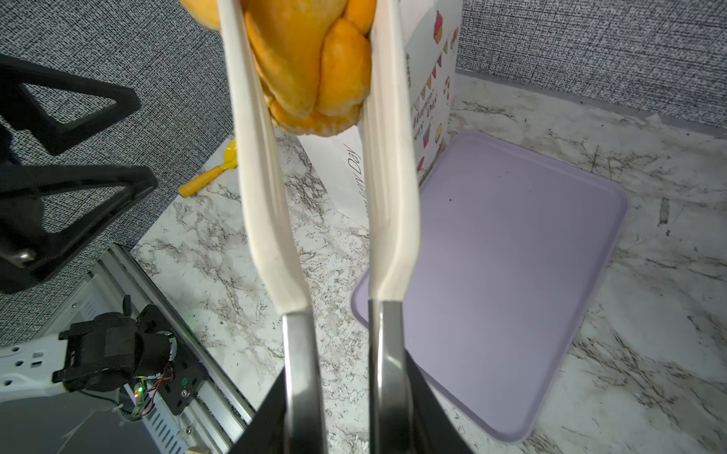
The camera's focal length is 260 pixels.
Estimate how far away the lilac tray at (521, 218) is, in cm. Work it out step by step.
True size ≈ 38.0 cm
Opposite edges: (441, 393), (544, 156)
Apparent size = sqrt((544 - 441)^2 + (393 - 156)^2) = 258 px
Depth = focal length * true size / apparent size = 260 * 38.0 / 258 = 38.3 cm
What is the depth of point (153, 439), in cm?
40.5
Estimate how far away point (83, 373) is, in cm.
31.9
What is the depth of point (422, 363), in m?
0.356
